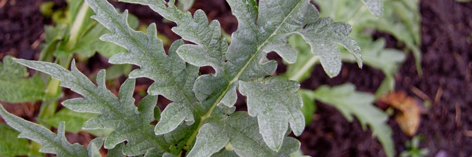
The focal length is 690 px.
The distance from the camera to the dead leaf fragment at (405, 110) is 39.2 in.
